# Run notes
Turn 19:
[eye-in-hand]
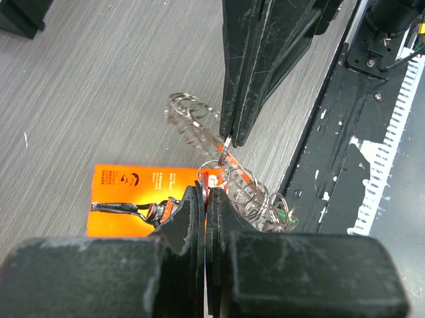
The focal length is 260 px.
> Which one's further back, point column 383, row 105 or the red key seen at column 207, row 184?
Point column 383, row 105.
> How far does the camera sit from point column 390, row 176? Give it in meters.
Around 0.378 metres.
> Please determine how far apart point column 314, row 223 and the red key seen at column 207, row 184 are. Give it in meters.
Around 0.283 metres.
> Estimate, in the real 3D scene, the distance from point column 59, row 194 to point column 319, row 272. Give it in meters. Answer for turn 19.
Around 0.412 metres.
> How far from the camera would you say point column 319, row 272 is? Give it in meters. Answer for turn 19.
Around 0.032 metres.
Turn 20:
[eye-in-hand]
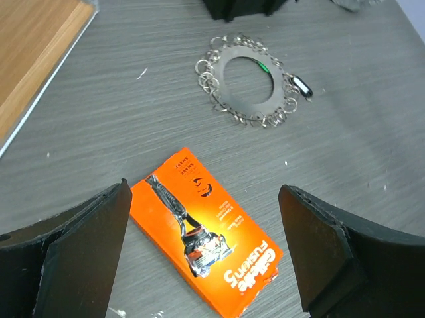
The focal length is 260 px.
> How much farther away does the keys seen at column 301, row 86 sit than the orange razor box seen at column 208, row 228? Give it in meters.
Around 0.147 metres.
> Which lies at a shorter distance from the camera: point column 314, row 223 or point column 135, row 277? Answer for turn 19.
Point column 135, row 277.
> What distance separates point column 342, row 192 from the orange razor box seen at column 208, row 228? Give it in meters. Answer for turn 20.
Around 0.228 metres.
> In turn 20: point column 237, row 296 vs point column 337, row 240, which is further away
Point column 237, row 296.
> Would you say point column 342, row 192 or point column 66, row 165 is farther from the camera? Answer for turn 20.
Point column 342, row 192.
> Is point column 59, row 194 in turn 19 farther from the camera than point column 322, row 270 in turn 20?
Yes.
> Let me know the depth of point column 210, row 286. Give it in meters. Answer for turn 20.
Around 0.274 metres.
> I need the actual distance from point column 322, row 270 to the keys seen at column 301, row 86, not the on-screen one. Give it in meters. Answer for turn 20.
Around 0.397 metres.
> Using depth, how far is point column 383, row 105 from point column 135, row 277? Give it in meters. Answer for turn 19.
Around 0.467 metres.
